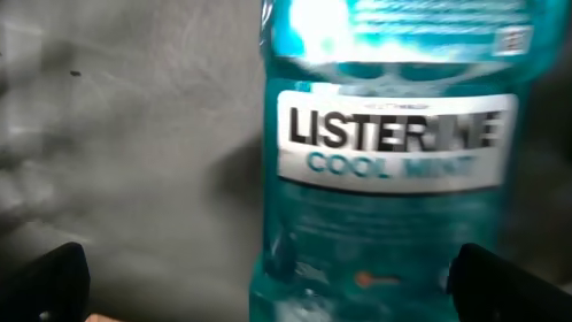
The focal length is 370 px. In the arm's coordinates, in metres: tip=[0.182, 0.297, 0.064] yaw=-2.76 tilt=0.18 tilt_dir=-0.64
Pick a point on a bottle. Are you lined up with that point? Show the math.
Bottle: at (417, 12)
Spot straight below the gripper: (277, 190)
Gap right in the picture: about 0.032 m
Gap up in the picture: about 0.063 m
Picture right, in the arm's axes = (cos(yaw), sin(yaw)) = (cos(-2.76), sin(-2.76)) = (-0.928, -0.372)
Picture up, in the arm's axes = (-sin(yaw), cos(yaw)) = (0.372, -0.928)
Move = gap right * picture right + gap up * picture up = 0.032 * (-0.928, -0.372) + 0.063 * (0.372, -0.928) = (-0.006, -0.070) m
New position = tip + move = (0.182, 0.297) + (-0.006, -0.070) = (0.176, 0.227) m
Distance to move = sqrt((-0.006)^2 + (-0.070)^2) = 0.070 m
Lined up (within 0.02 m)? 0.070 >= 0.02, so no
